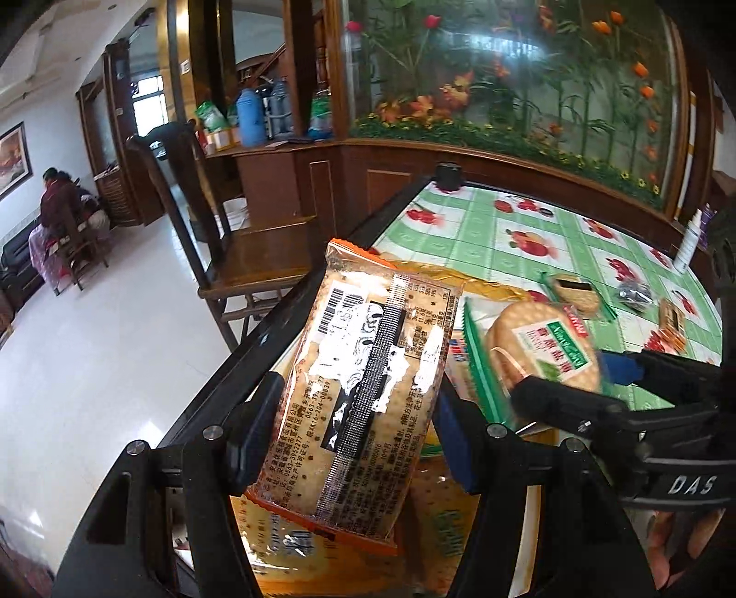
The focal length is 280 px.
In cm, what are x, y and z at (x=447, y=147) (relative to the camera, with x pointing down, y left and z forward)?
(-68.6, -42.0, 107.7)

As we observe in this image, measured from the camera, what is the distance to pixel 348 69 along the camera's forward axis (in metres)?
1.042

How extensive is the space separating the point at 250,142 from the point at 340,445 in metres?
1.675

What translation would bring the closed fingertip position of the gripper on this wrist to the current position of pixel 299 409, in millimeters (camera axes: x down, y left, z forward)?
(2, 18, -39)

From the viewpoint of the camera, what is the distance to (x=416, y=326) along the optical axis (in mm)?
99

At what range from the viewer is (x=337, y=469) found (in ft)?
0.269

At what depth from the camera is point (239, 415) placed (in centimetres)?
8.3

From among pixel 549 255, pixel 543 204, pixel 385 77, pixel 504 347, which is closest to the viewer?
pixel 504 347

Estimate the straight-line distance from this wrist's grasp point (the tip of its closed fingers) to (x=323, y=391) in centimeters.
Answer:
3.9

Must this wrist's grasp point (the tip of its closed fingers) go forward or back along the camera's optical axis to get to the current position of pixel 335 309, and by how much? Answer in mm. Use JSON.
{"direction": "back", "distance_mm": 26}

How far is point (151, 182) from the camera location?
255.4 centimetres

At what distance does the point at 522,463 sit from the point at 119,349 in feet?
5.990

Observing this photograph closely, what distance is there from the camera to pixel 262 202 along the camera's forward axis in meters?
1.485

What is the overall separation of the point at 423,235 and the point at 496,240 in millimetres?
119

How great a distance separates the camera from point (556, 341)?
11.7cm

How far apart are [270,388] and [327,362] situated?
0.075ft

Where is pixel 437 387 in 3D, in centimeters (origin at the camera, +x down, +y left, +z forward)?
(3.0, -2.9, 9.3)

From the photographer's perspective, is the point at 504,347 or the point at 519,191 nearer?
the point at 504,347

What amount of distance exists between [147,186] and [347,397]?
12.291 feet

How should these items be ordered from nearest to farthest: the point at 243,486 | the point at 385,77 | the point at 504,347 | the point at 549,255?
the point at 243,486 < the point at 504,347 < the point at 549,255 < the point at 385,77

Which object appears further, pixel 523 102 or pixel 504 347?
pixel 523 102

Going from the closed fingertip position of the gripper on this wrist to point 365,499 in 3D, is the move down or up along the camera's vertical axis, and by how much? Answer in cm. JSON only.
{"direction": "down", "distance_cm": 3.1}

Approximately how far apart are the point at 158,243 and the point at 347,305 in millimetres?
2859

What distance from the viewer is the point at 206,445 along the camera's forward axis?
6.6cm

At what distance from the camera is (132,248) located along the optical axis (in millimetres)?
2224

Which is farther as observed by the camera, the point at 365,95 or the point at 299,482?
the point at 365,95

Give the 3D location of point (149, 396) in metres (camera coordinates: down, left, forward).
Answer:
(0.434, 0.937, 1.000)
